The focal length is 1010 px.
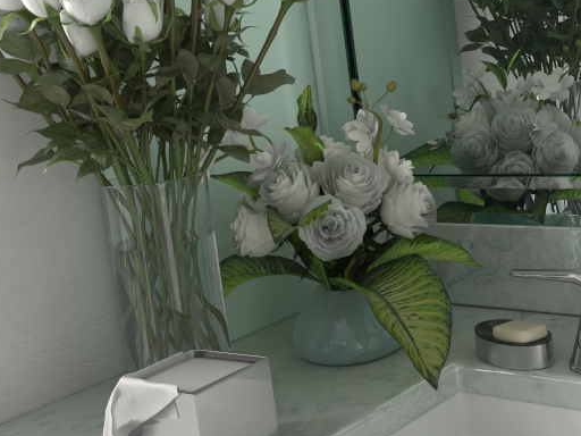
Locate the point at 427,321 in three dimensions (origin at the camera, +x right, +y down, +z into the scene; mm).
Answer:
(173, 131, 1283)

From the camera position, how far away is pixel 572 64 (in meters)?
1.40

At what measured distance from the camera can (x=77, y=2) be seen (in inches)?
41.5

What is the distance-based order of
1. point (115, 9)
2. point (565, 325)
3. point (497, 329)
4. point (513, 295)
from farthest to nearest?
point (513, 295)
point (565, 325)
point (497, 329)
point (115, 9)

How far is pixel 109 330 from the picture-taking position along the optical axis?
59.9 inches

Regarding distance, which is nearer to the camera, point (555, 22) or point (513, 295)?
point (555, 22)

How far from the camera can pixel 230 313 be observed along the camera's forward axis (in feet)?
5.28

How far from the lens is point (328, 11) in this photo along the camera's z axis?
1674 millimetres

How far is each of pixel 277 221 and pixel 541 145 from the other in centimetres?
43

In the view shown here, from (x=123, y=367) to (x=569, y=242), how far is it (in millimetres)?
680

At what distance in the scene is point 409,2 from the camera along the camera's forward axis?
1.57m

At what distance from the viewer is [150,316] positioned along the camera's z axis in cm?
125

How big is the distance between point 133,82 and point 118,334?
0.49 metres

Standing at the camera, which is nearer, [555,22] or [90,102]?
[90,102]

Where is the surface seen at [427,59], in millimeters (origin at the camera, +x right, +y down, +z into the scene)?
(217, -251, 1573)

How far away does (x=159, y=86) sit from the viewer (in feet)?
3.86

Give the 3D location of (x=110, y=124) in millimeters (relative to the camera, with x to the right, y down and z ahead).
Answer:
(-208, -110, 1185)

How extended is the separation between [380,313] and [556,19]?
19.7 inches

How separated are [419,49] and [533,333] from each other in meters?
0.52

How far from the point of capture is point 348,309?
141 centimetres

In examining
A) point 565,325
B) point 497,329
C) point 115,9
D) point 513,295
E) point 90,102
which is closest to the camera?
point 90,102

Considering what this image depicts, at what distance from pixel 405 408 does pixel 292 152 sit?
0.56 meters
